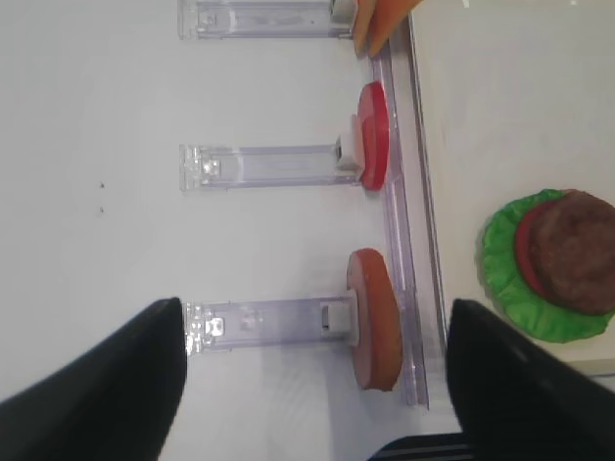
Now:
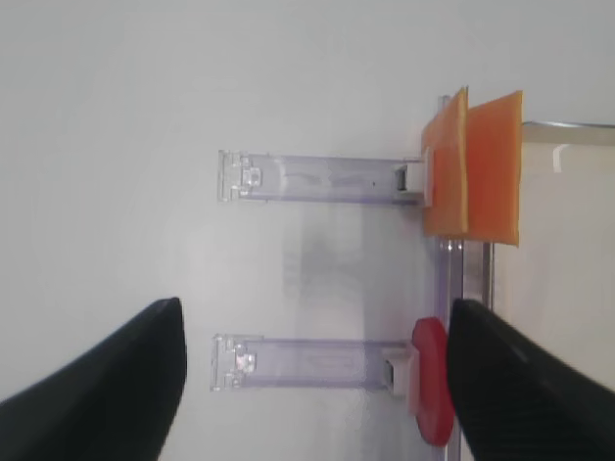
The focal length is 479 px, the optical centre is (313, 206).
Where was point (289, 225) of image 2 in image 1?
[242, 57]
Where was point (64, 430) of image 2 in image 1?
on the gripper
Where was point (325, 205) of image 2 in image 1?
[272, 39]
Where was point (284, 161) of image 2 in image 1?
[234, 6]
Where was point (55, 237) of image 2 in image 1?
[33, 72]
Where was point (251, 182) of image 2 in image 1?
[207, 24]
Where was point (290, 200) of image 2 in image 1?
[242, 37]
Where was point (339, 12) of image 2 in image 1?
out of view
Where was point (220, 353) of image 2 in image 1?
[187, 163]
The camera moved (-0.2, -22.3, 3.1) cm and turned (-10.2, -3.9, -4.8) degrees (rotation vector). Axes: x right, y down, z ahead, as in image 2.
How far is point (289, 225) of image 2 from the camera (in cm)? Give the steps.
Match in image 1: (242, 57)
Lens distortion: small
Without the rotation = (242, 57) rotated by (10.2, 3.9, 4.8) degrees = (288, -46)
Parallax in y = -46 - 225 = -271 px
Pixels from centre = -46 - 206 = -252 px
Depth = (focal length * move down - pixels from centre * move ahead) / parallax = (479 * (-22.3) - (-252) * 3.1) / (-271) = (-10681.7 - (-781.2)) / (-271) = -9900.5 / (-271) = 36.5 cm
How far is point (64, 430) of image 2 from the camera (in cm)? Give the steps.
Match in image 1: it moves with the camera, so can't triangulate
Depth by eye ≈ 6.7 cm
